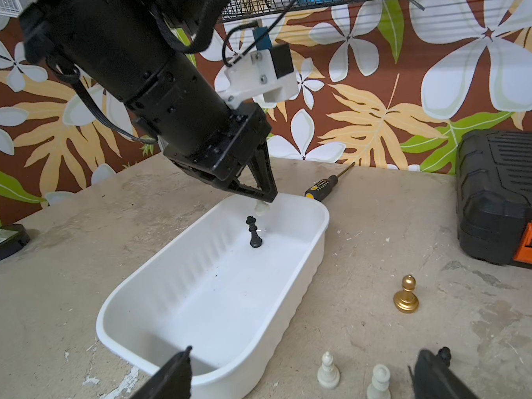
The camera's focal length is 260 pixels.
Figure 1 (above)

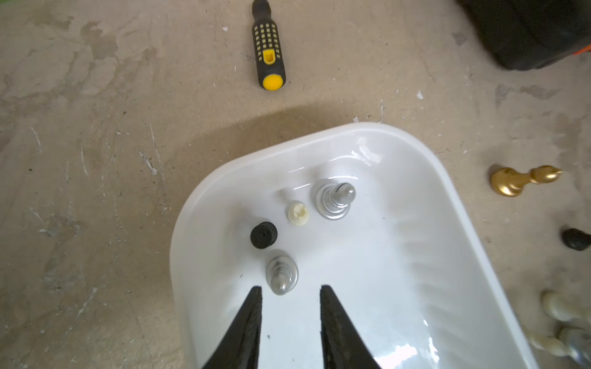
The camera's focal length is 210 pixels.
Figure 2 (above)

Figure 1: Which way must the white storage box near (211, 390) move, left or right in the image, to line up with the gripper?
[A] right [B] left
[A]
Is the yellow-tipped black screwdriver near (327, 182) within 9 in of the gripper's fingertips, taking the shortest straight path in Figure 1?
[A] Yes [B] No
[B]
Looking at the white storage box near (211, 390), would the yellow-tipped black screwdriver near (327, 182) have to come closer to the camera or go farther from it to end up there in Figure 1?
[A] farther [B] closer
[B]
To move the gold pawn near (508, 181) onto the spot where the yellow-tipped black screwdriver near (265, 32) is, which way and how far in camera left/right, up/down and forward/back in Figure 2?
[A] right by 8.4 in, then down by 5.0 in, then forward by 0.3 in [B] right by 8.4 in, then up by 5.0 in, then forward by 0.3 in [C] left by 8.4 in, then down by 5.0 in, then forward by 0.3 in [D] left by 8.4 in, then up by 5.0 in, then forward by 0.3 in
[D]
